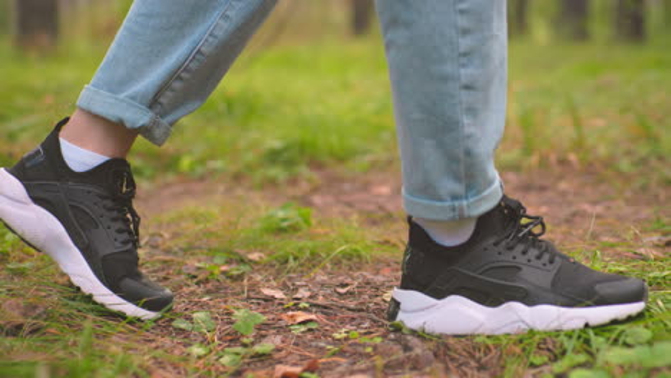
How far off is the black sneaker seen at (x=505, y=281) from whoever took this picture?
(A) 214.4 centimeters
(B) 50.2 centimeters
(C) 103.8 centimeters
C
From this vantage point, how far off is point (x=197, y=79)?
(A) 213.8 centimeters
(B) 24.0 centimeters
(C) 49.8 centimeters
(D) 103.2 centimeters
D
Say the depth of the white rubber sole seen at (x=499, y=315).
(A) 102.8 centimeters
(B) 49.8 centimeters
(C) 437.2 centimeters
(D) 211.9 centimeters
A
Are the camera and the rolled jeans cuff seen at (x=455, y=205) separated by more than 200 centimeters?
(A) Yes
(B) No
B
